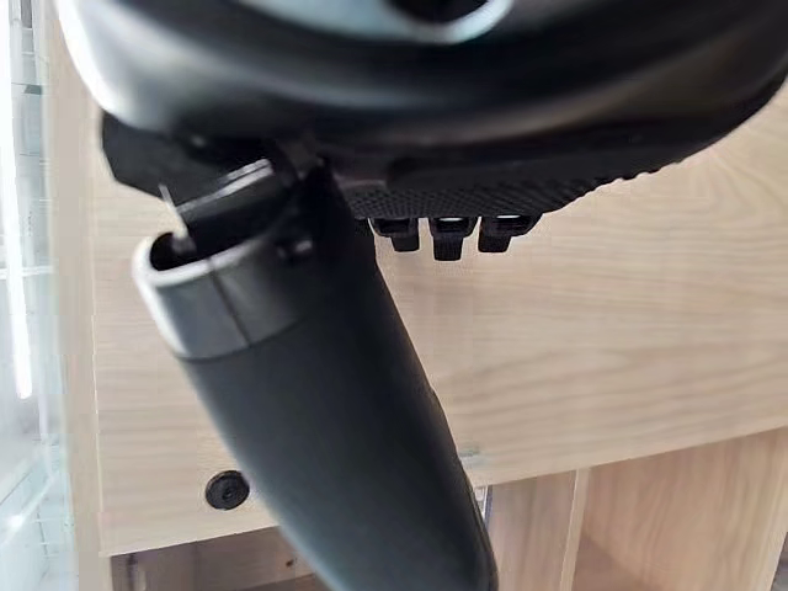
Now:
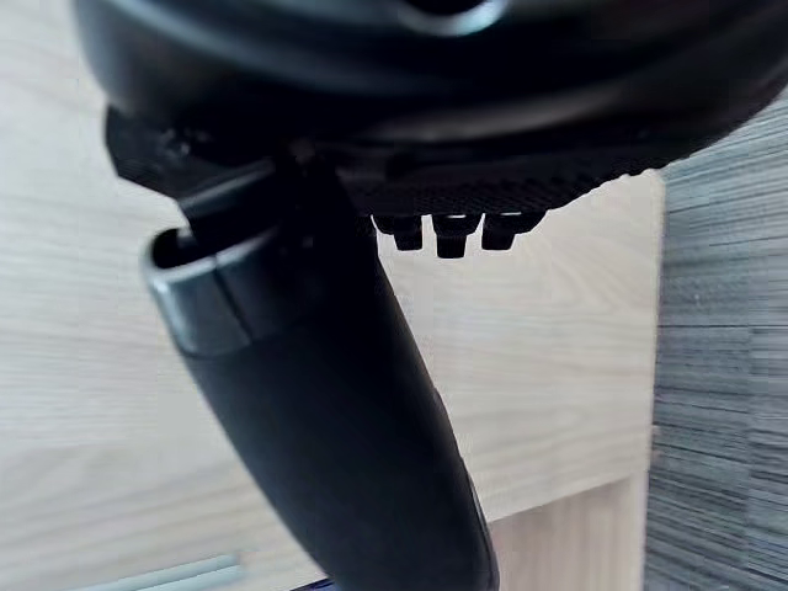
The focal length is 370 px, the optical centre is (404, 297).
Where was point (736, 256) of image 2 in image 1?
out of view
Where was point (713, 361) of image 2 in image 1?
out of view
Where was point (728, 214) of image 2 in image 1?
out of view
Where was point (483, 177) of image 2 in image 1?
on the gripper
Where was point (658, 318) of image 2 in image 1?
out of view
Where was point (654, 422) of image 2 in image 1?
out of view
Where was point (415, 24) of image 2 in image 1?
on the gripper
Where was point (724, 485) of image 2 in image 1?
out of view
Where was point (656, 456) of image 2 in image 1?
out of view
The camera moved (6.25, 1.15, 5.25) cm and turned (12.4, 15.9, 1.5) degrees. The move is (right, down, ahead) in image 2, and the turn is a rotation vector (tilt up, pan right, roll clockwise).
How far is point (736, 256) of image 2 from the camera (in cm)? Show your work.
In image 1: out of view, so can't triangulate
Estimated depth ≈ 52.0 cm
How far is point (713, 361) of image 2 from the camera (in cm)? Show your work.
In image 1: out of view, so can't triangulate
Estimated depth ≈ 52.6 cm
